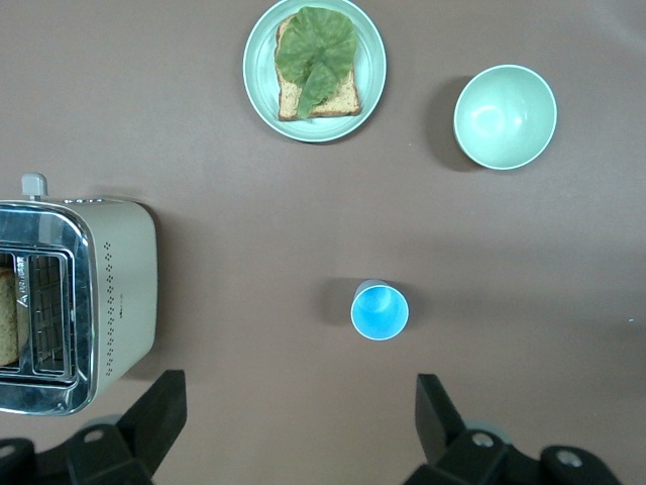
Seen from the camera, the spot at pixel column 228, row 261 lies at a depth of sixty-one centimetres.
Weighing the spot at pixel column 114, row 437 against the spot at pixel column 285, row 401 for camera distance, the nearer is the spot at pixel column 114, row 437.
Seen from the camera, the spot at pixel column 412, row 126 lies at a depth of fifty-seven centimetres.
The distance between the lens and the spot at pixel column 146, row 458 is twelve centimetres.
